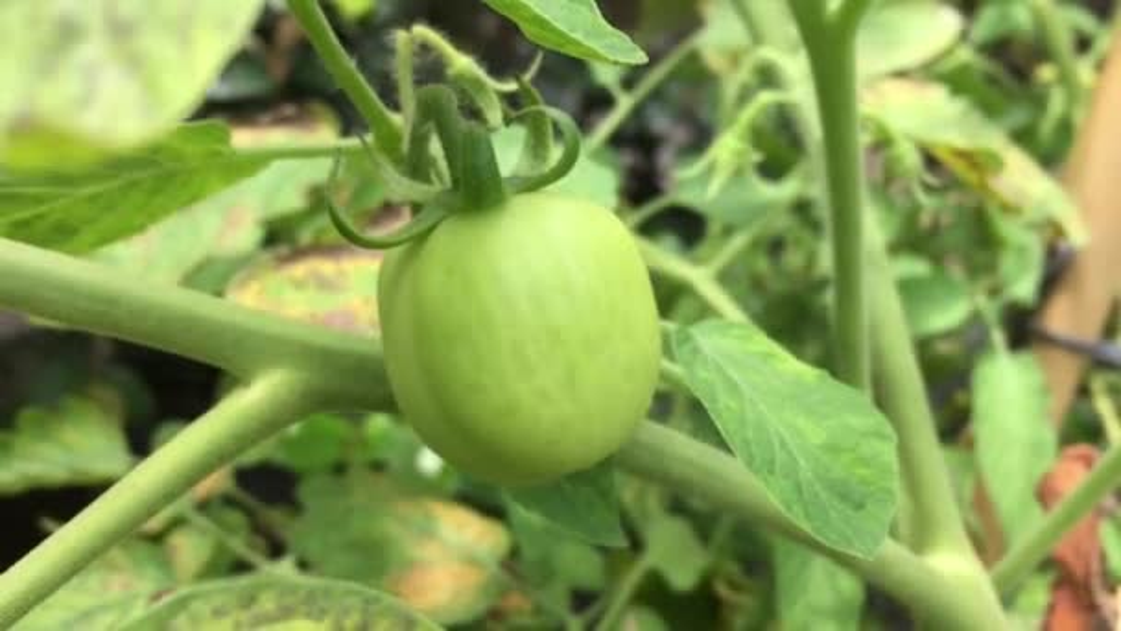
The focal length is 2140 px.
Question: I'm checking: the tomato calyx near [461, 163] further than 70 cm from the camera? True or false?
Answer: False

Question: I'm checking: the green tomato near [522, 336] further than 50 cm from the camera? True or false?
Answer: False

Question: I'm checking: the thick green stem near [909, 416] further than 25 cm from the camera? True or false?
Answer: True

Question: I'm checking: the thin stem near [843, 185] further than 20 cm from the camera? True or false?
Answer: True

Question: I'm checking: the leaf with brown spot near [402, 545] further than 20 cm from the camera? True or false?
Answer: True

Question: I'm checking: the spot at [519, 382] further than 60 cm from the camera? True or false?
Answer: False

